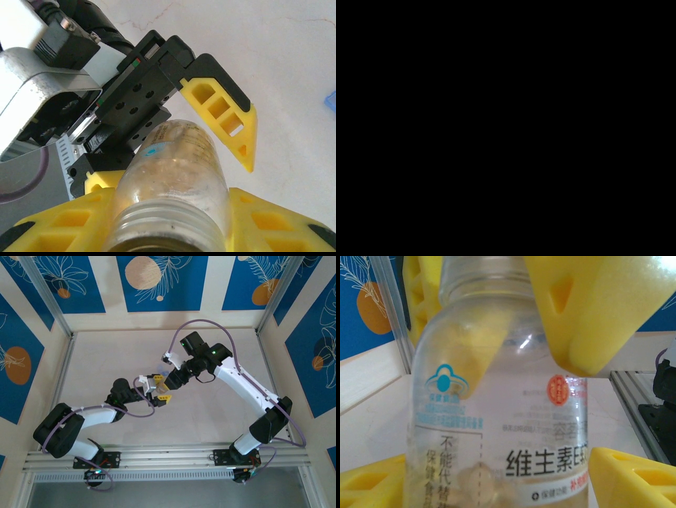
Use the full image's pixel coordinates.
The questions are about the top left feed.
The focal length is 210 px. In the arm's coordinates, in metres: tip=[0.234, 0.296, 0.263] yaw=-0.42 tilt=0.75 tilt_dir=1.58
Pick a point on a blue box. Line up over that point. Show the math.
Blue box: at (331, 99)
Spot straight below the gripper: (169, 199)
Offset right in the picture ~ 0.143 m
Offset up in the picture ~ 0.104 m
Picture right, in the arm's axes = (cos(yaw), sin(yaw)) = (cos(-0.42), sin(-0.42)) = (0.913, -0.408)
Picture up, in the arm's axes = (-sin(yaw), cos(yaw)) = (0.408, 0.913)
Move = offset right * picture right + offset up * picture up = 0.143 * (0.913, -0.408) + 0.104 * (0.408, 0.913) = (0.173, 0.037) m
Target = tip + move = (0.234, 0.296) + (0.173, 0.037) = (0.407, 0.333) m
Distance to move = sqrt(0.173**2 + 0.037**2) = 0.177 m
Lined up before moving (within 0.02 m)? 0.177 >= 0.02, so no
